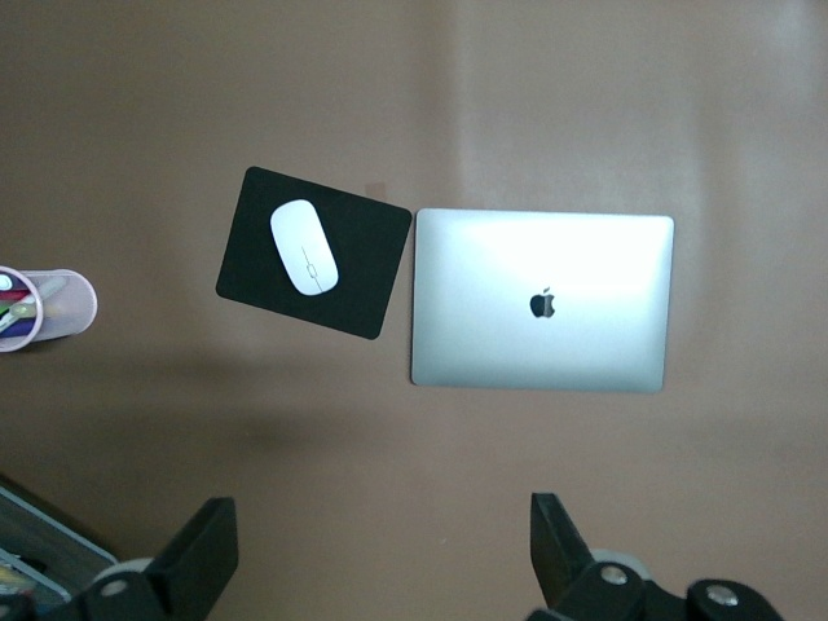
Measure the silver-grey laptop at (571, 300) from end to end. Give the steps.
Physical size: about 30.2 cm
Edges: (414, 296), (668, 304)
Size in pixels = sqrt((668 - 414)^2 + (304 - 296)^2) = 254 px
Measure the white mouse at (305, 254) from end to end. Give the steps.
Physical size: about 11.2 cm
Edges: (286, 203), (320, 292)
Size in pixels = sqrt((320 - 286)^2 + (292 - 203)^2) = 95 px
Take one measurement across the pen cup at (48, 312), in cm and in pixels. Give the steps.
Physical size: about 7.6 cm
Edges: (48, 271), (48, 338)
Size in pixels = 338 - 271 = 67 px
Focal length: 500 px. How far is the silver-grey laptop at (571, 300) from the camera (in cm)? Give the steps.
Distance = focal length * physical size / size in pixels = 500 * 30.2 / 254 = 59.4 cm
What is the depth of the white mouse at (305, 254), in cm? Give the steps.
Distance = focal length * physical size / size in pixels = 500 * 11.2 / 95 = 58.9 cm
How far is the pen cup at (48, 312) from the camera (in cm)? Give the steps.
Distance = focal length * physical size / size in pixels = 500 * 7.6 / 67 = 56.7 cm
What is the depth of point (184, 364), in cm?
61.8
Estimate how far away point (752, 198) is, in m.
0.586
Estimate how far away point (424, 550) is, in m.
0.629
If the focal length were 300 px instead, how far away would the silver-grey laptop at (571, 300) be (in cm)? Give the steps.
Distance = focal length * physical size / size in pixels = 300 * 30.2 / 254 = 35.7 cm
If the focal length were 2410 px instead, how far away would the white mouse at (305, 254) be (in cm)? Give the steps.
Distance = focal length * physical size / size in pixels = 2410 * 11.2 / 95 = 284.1 cm
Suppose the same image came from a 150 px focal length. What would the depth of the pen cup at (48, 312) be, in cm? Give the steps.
Distance = focal length * physical size / size in pixels = 150 * 7.6 / 67 = 17.0 cm
